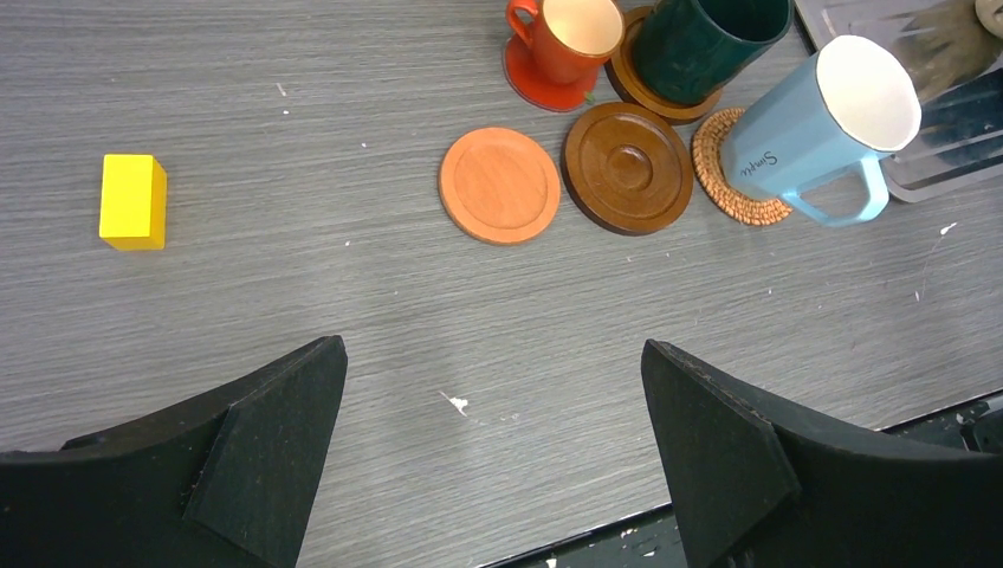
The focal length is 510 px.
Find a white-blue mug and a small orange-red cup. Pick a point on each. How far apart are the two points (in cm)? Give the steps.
White-blue mug: pixel (838, 117), depth ≈ 31.3 cm
Small orange-red cup: pixel (573, 34), depth ≈ 35.1 cm
Offset in the image plane ≈ 17.3 cm
Depth offset = 35.1 - 31.3 = 3.8 cm
Distance = √(offset in the image plane² + depth offset²) = √(17.3² + 3.8²) = 17.7 cm
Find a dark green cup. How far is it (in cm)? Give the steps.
Pixel: (701, 36)
Opposite edges: (632, 52), (763, 52)
Size in pixels = 763 - 632 = 131 px
Actual size ≈ 9.8 cm
Distance from the camera = focal length × actual size / size in pixels = 510 × 9.8 / 131 = 38.2 cm
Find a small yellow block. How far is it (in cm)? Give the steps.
Pixel: (134, 182)
Opposite edges: (131, 250), (135, 156)
Size in pixels = √((135 - 131)² + (250 - 156)²) = 94 px
Actual size ≈ 5.5 cm
Distance from the camera = focal length × actual size / size in pixels = 510 × 5.5 / 94 = 29.8 cm
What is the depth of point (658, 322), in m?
0.381
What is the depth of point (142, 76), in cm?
32.9
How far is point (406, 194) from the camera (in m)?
0.355
